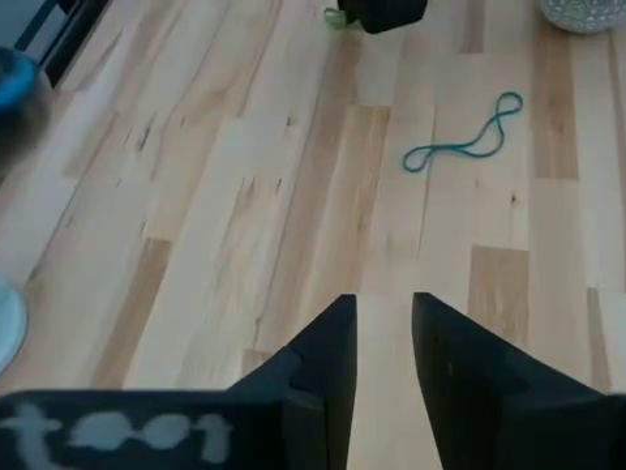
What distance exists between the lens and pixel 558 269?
0.325 m

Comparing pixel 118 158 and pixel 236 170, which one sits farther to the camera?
pixel 118 158

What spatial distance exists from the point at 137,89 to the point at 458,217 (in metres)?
0.388

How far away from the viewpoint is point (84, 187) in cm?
45.0

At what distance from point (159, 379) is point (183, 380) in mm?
20

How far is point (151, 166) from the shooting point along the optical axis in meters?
0.448

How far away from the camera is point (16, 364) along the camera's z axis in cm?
37.5

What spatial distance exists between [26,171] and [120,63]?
0.547 ft

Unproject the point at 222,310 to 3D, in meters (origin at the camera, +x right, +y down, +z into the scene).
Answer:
(-0.075, 0.063, 0.363)

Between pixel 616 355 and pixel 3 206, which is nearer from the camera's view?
pixel 616 355

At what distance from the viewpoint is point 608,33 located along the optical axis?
0.424m

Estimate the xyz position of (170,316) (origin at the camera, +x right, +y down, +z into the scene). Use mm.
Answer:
(-120, 69, 369)

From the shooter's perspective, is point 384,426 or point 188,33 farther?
point 188,33

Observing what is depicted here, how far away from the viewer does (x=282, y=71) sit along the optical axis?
1.569 ft

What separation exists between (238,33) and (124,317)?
352 mm

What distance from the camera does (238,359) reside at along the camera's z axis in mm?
341

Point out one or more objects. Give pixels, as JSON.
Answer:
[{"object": "dark teal band", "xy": [444, 146]}]

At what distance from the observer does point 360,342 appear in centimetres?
33.0
